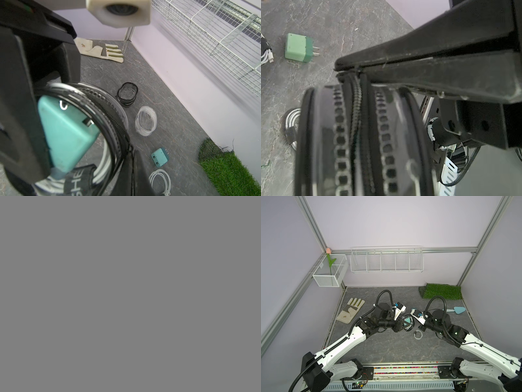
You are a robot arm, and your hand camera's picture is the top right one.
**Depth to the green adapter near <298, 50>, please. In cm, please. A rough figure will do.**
37 centimeters

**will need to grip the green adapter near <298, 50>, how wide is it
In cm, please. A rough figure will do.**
5 centimeters

